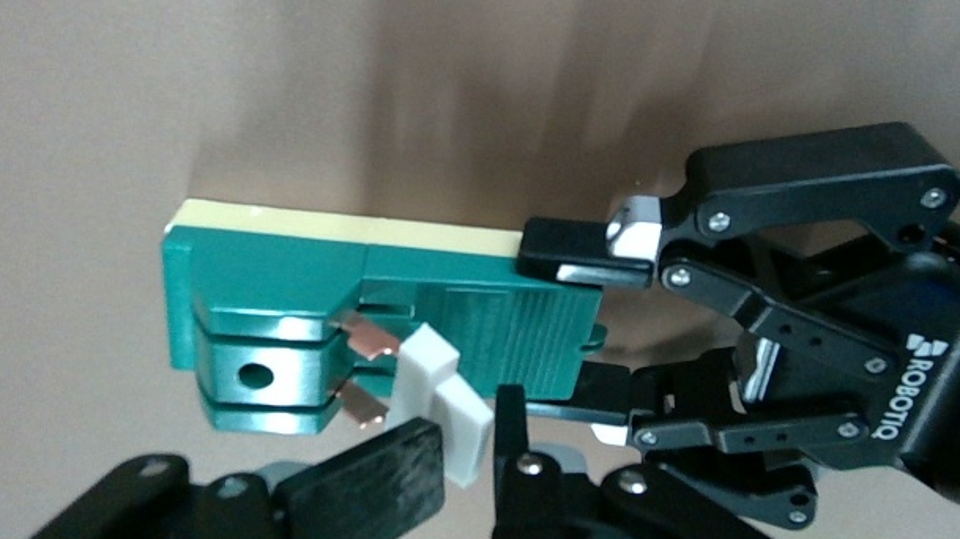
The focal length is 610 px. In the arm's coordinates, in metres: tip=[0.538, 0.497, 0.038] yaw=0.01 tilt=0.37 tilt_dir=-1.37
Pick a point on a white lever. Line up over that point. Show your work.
White lever: at (443, 402)
Spot straight below the gripper: (466, 380)
Gap right in the image: about -0.005 m
Gap up in the image: about 0.025 m (measured parallel to the ground, though from here the point appears below the landing spot)
Image right, in the arm's axes = (cos(yaw), sin(yaw)) = (cos(0.01), sin(0.01)) = (1.000, 0.010)
Image up, in the arm's axes = (-sin(yaw), cos(yaw)) = (-0.010, 1.000)
Move = gap right * image right + gap up * image up = -0.005 * (1.000, 0.010) + 0.025 * (-0.010, 1.000) = (-0.005, 0.025) m
Goal = tip + move = (0.538, 0.497) + (-0.005, 0.025) = (0.533, 0.522) m
Distance to move = sqrt((-0.005)^2 + 0.025^2) = 0.025 m
Lined up to begin with (within 0.02 m)? 0.025 >= 0.02, so no
